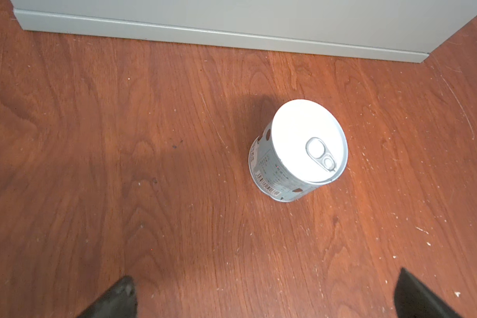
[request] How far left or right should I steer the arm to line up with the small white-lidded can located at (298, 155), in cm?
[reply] right: 2.9cm
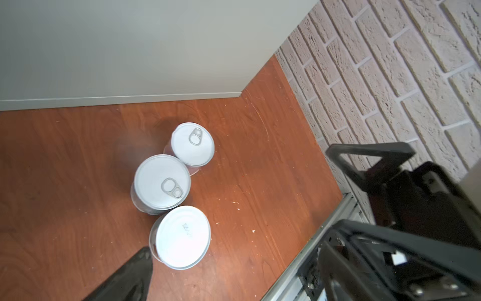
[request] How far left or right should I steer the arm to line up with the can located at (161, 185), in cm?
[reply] left: 10.3cm
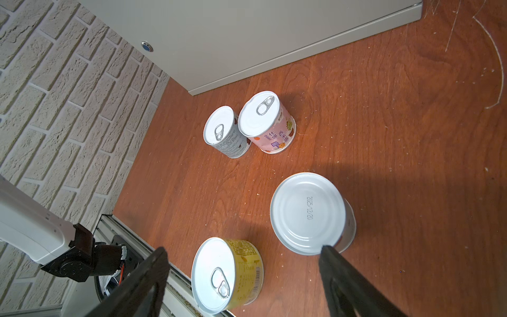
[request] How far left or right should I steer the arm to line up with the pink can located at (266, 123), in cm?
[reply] right: 3.7cm
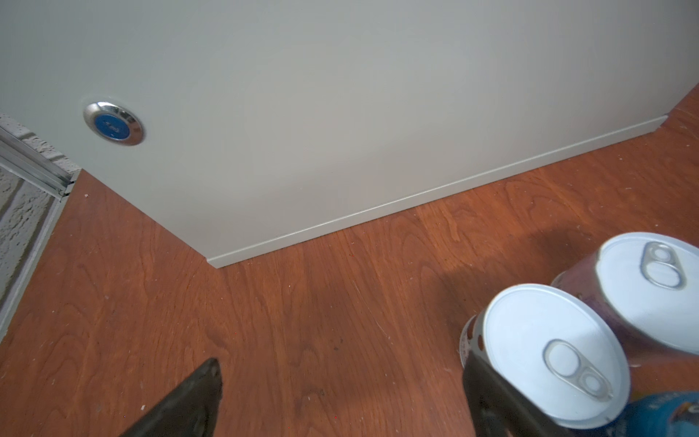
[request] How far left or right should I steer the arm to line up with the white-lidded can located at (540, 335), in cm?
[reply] right: 12.6cm
